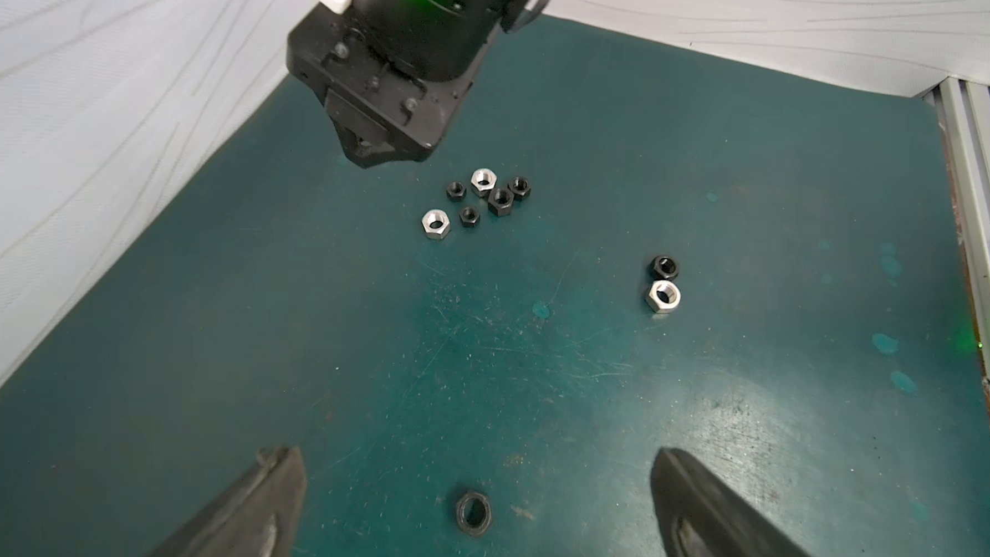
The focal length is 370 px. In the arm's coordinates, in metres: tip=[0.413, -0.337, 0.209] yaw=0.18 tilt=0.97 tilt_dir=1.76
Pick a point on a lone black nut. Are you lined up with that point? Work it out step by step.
Lone black nut: pixel (473, 512)
Where the gripper would land if lowered straight down: (481, 474)
Offset right in the picture: about -0.005 m
Offset up in the picture: about -0.021 m
Picture right, in the arm's axes = (cos(yaw), sin(yaw)) = (cos(0.18), sin(0.18)) = (0.984, 0.179)
Picture up, in the arm's axes = (-sin(yaw), cos(yaw)) = (-0.179, 0.984)
Move = offset right * picture right + offset up * picture up = -0.005 * (0.984, 0.179) + (-0.021) * (-0.179, 0.984) = (-0.001, -0.022) m
Goal = tip + move = (0.413, -0.337) + (-0.001, -0.022) = (0.412, -0.359) m
Distance to move = sqrt((-0.001)^2 + (-0.022)^2) = 0.022 m
Lined up (within 0.02 m)? 0.022 >= 0.02, so no
